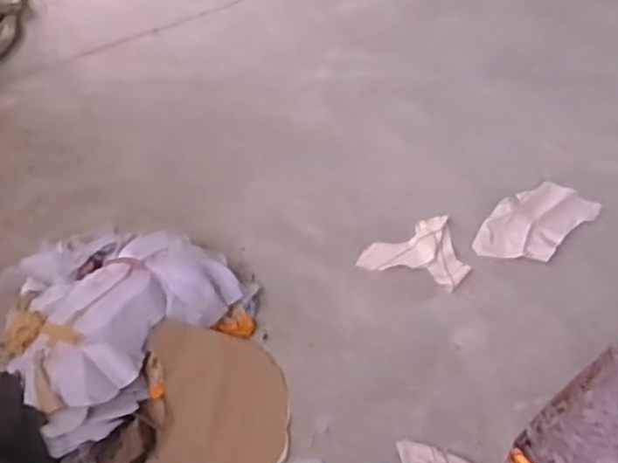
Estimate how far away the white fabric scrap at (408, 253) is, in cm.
121.9
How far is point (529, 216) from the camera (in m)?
1.253
